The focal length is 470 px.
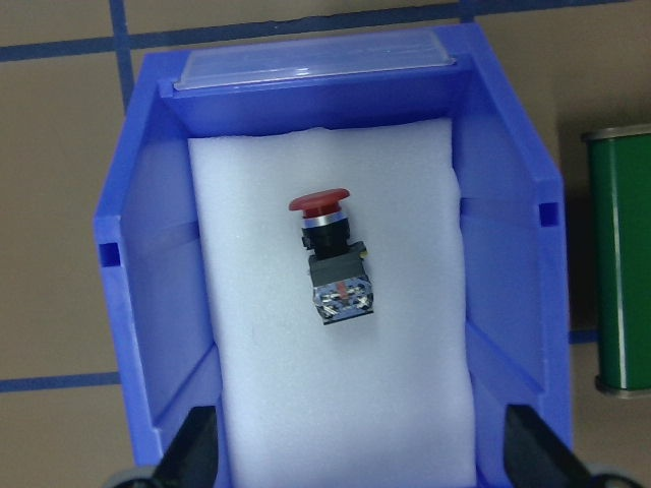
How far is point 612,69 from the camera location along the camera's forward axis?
328 mm

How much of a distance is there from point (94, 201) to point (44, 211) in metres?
0.037

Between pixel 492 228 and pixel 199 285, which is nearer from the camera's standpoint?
pixel 492 228

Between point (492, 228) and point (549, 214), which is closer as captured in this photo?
point (549, 214)

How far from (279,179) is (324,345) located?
115 mm

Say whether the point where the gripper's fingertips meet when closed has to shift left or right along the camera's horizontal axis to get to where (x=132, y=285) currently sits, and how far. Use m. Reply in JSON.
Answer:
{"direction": "left", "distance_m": 0.100}

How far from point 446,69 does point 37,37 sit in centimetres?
27.7

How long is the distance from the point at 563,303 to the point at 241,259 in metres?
0.193

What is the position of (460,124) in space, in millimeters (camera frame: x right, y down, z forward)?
(81, -74, 288)

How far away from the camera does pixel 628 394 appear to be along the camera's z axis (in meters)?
0.283

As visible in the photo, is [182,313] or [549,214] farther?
[182,313]

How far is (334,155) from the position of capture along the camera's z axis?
303 mm

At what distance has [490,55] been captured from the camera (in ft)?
0.847

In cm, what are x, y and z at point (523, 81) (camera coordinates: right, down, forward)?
(13.6, -11.4, 32.8)

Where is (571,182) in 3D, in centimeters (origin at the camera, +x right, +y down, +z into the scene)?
(17.3, -4.5, 33.6)

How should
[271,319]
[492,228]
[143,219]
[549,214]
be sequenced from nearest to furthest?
[549,214] → [143,219] → [492,228] → [271,319]

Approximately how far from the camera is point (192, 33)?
1.062 feet

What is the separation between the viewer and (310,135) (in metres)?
0.301

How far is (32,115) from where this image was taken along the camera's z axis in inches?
12.99

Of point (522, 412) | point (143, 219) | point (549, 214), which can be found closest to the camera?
point (522, 412)

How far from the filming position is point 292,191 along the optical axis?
1.004 ft

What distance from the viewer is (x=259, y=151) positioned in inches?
11.90

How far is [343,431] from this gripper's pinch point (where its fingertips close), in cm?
18.1

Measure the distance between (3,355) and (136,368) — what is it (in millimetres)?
210

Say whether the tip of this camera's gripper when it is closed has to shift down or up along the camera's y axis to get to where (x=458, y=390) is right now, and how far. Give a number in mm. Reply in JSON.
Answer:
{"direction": "down", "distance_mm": 42}

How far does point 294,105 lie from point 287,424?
213 mm

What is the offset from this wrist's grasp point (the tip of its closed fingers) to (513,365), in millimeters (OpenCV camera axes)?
(83, 4, 84)
